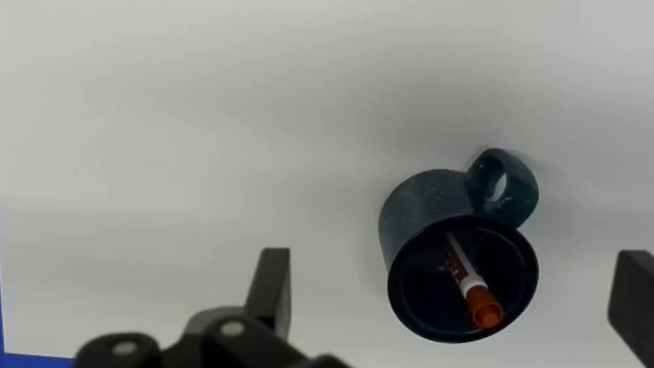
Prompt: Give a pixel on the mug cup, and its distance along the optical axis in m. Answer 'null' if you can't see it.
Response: 425,233, 0.39 m

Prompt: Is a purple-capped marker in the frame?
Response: no

